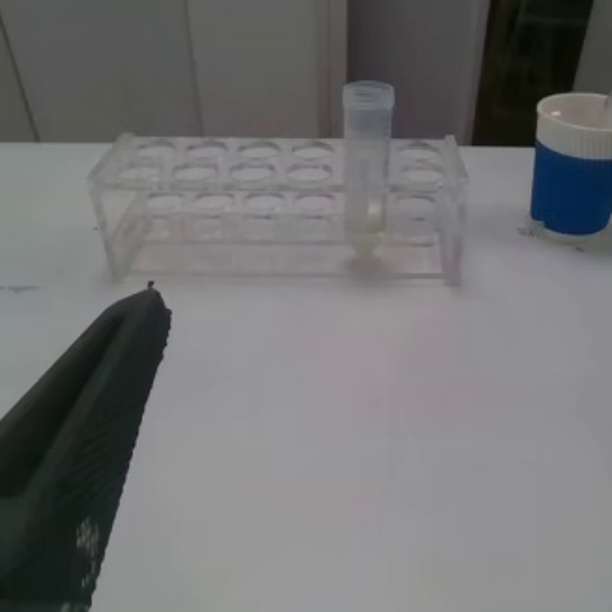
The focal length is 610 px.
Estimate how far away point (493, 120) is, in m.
2.69
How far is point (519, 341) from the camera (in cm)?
36.8
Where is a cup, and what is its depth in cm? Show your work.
Position in the image: (586, 150)
Edges: (586, 238), (596, 94)
Size in pixels = sqrt((596 - 586)**2 + (238 - 94)**2) = 144 px
Real size ~ 10.5 cm
Depth = focal length * real size / size in pixels = 610 * 10.5 / 144 = 44.5 cm
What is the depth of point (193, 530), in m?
0.27
